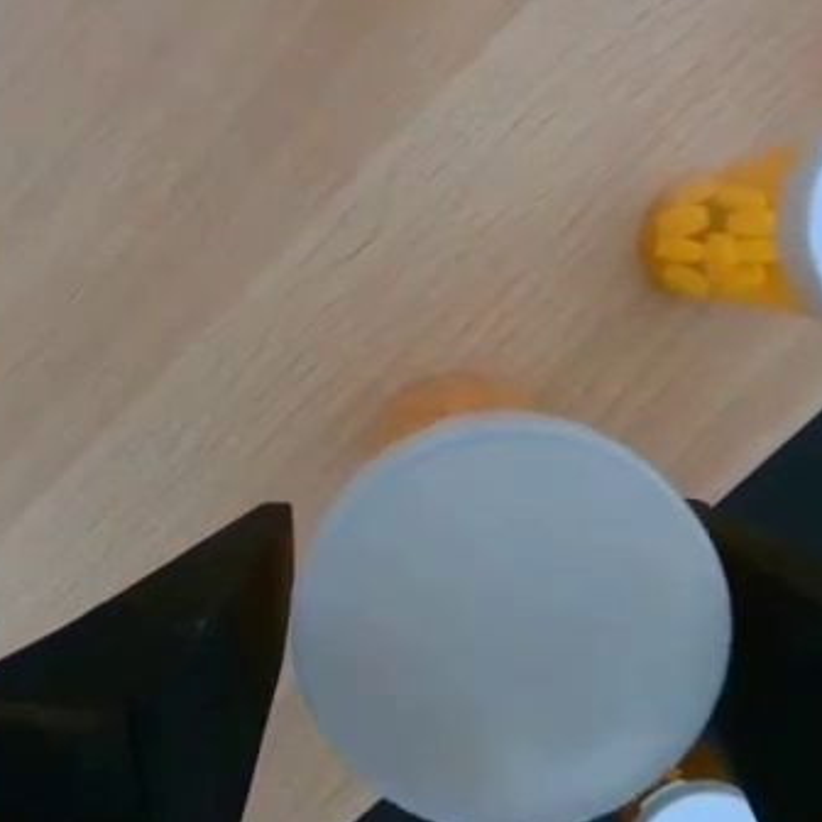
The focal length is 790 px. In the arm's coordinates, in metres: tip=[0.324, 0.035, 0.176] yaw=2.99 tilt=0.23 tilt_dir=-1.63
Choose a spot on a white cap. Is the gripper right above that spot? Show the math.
White cap: at (512, 627)
Where the gripper would land: (476, 528)
Error right in the image ≈ 0.002 m
Error up in the image ≈ -0.002 m
Image right, in the arm's axes = (cos(yaw), sin(yaw)) = (cos(2.99), sin(2.99)) = (-0.989, 0.151)
Image up, in the arm's axes = (-sin(yaw), cos(yaw)) = (-0.151, -0.989)
Move = error right · image right + error up · image up = 0.002 · (-0.989, 0.151) + (-0.002) · (-0.151, -0.989) = (-0.002, 0.002) m
Goal = tip + move = (0.324, 0.035) + (-0.002, 0.002) = (0.322, 0.037) m
Distance to move = √((-0.002)² + 0.002²) = 0.003 m
Lined up (within 0.02 m)? 0.003 < 0.02, so yes
